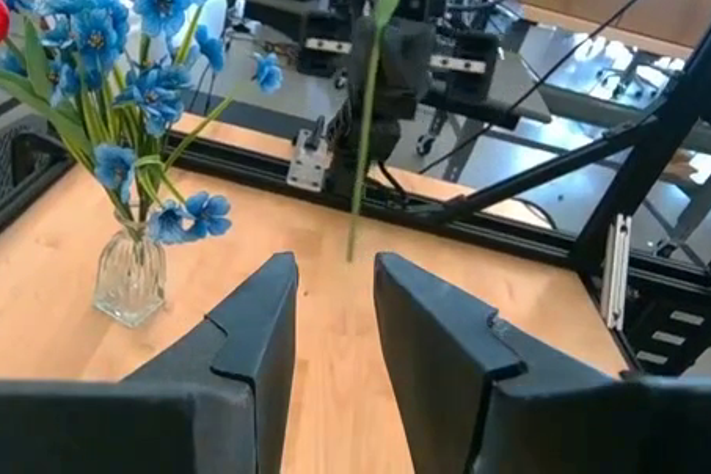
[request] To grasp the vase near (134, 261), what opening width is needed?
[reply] The vase near (134, 261): about 6.0 centimeters.
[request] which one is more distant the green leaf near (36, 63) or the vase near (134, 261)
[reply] The vase.
